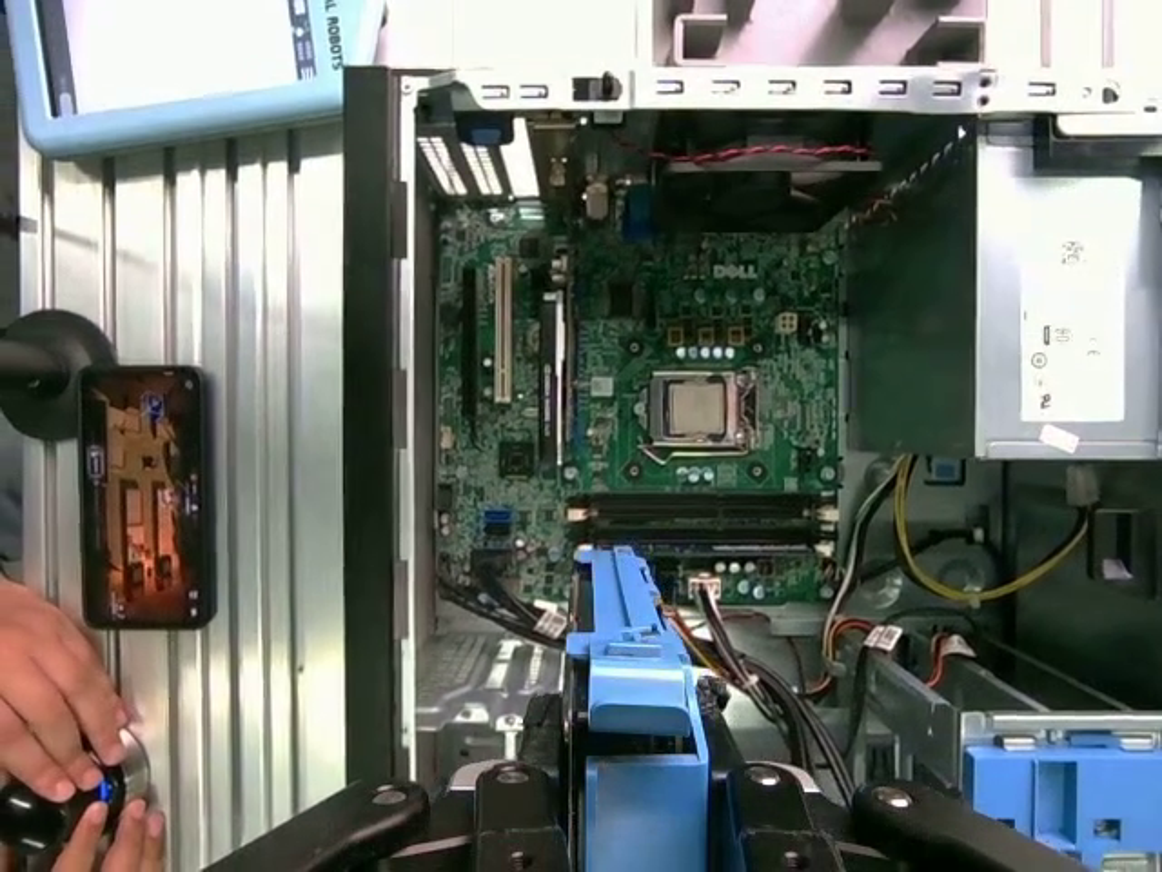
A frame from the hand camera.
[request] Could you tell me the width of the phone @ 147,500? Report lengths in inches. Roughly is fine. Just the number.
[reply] 3
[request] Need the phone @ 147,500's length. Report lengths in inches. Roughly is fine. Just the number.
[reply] 6
